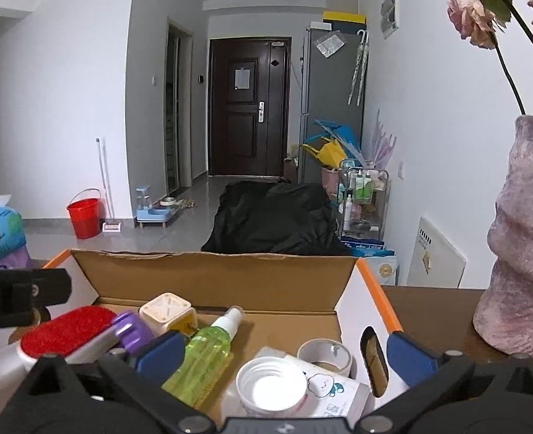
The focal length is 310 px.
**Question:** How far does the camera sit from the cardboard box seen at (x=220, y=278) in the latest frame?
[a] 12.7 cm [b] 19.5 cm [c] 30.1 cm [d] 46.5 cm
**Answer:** [c]

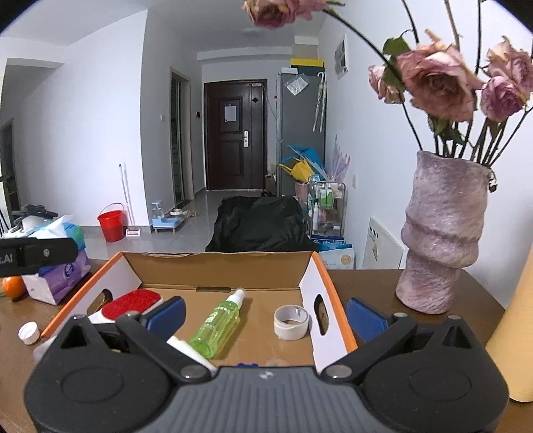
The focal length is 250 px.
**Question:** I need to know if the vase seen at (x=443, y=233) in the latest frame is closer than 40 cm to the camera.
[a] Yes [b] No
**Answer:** [a]

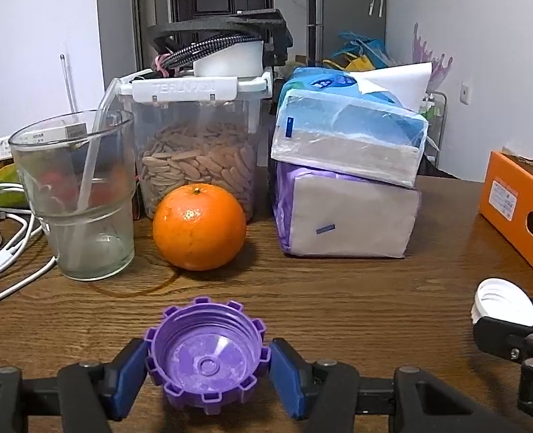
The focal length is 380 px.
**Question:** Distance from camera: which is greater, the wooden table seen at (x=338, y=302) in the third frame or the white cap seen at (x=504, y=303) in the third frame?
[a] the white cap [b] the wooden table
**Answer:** [b]

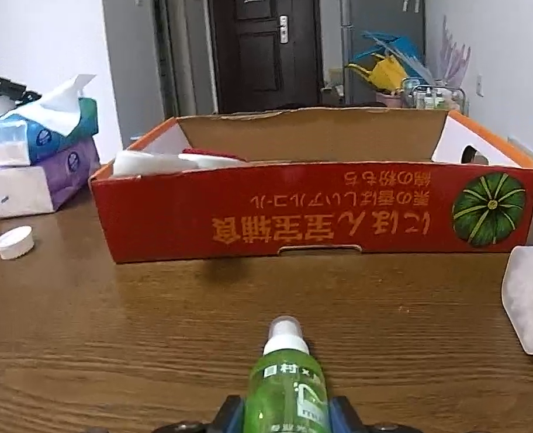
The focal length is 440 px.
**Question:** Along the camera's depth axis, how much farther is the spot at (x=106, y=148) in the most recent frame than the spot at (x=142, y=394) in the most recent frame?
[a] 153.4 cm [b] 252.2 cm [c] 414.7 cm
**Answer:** [b]

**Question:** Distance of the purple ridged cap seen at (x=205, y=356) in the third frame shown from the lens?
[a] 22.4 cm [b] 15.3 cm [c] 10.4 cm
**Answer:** [b]

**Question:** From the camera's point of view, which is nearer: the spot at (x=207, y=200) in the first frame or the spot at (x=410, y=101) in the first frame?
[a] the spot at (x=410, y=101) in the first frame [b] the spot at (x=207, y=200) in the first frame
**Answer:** [a]

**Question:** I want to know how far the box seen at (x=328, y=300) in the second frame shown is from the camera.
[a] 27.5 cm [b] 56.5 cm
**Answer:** [a]

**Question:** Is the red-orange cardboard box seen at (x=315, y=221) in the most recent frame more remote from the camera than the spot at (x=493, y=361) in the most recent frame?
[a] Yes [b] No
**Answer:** [a]

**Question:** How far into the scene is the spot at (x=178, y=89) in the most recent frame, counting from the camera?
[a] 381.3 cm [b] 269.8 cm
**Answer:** [a]

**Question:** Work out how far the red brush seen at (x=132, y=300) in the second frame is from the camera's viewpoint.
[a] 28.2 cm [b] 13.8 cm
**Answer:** [a]

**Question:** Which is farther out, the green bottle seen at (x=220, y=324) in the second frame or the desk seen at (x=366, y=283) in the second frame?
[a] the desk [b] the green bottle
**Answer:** [a]

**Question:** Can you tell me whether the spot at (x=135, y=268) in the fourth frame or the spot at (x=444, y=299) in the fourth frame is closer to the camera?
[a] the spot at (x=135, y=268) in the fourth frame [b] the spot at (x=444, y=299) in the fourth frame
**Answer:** [b]

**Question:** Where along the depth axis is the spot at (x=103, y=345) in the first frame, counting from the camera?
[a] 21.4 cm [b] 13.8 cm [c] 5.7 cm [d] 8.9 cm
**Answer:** [a]

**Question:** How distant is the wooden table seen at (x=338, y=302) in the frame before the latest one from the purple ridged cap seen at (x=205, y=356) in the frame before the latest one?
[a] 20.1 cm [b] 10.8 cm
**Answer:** [b]

